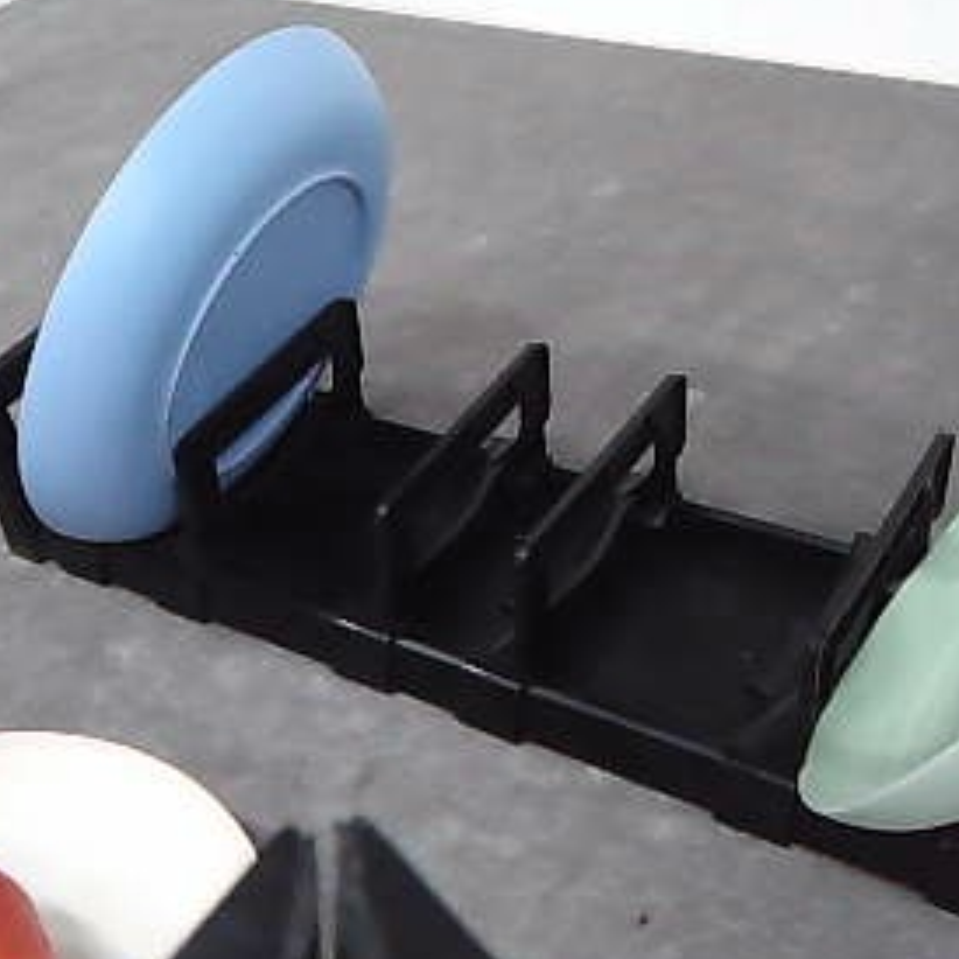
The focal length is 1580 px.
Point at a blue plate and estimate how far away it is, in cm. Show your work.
Position in the image: (239, 222)
Edge pixels: (25, 492), (365, 74)
Size in the image = √((365 - 25)² + (492 - 74)²) = 539 px
Physical size ≈ 18.1 cm
Distance from the camera = focal length · physical size / size in the image = 1580 · 18.1 / 539 = 53.1 cm
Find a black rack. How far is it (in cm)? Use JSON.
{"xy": [635, 628], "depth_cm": 52.9}
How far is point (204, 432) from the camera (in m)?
0.54
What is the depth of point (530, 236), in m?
0.76
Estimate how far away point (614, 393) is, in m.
0.65
